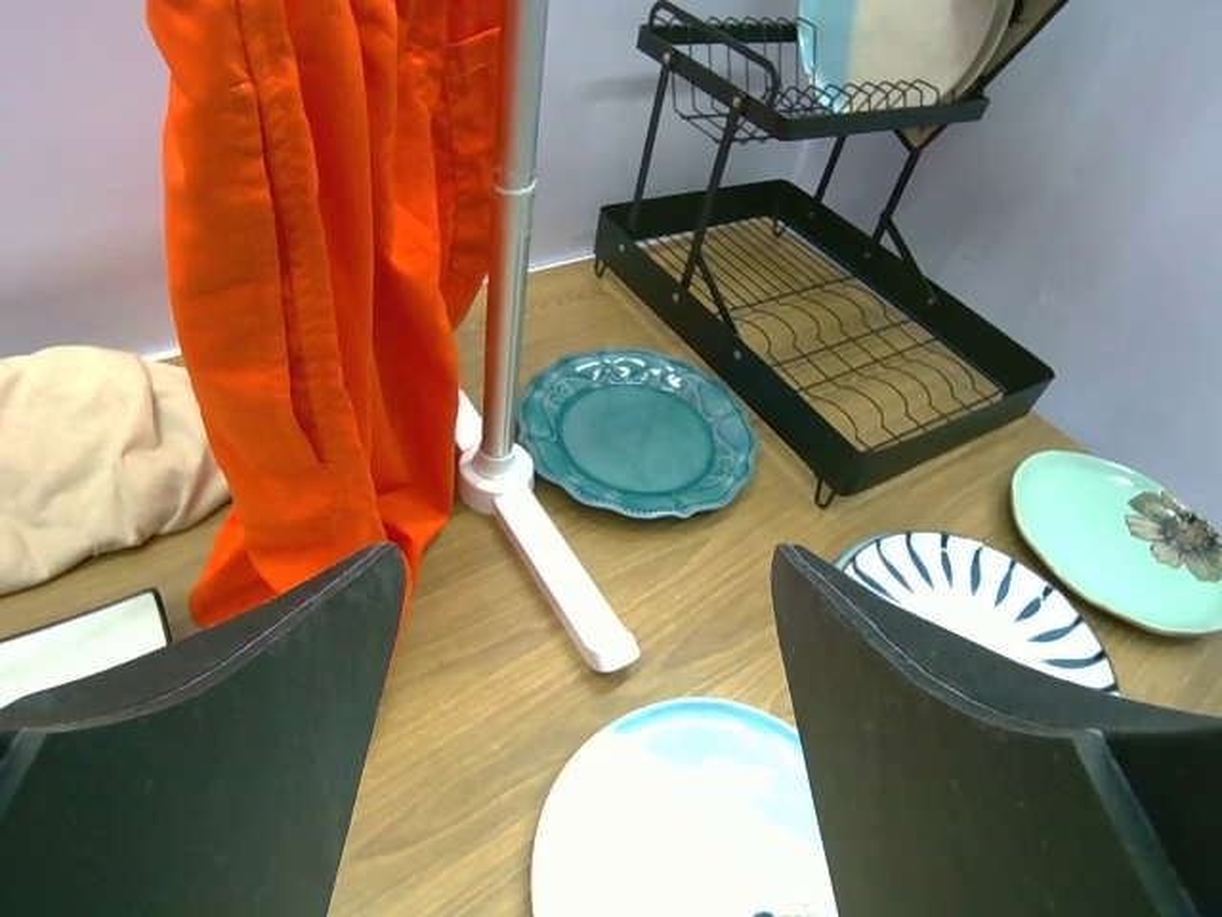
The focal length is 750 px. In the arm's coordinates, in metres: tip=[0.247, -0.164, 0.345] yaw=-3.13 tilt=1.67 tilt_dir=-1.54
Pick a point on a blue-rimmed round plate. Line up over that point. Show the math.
Blue-rimmed round plate: pixel (680, 812)
Spot straight below the gripper: below the picture
Offset right in the picture ≈ 0.094 m
Offset up in the picture ≈ 0.076 m
Picture right, in the arm's axes = (cos(yaw), sin(yaw)) = (cos(-3.13), sin(-3.13)) = (-1.000, -0.012)
Picture up, in the arm's axes = (-sin(yaw), cos(yaw)) = (0.012, -1.000)
Move = offset right × picture right + offset up × picture up = 0.094 × (-1.000, -0.012) + 0.076 × (0.012, -1.000) = (-0.093, -0.077) m
New position = tip + move = (0.247, -0.164) + (-0.093, -0.077) = (0.154, -0.241) m
Length of the move = √((-0.093)² + (-0.077)²) = 0.121 m
Already lined up (within 0.02 m)? 0.121 ≥ 0.02, so no
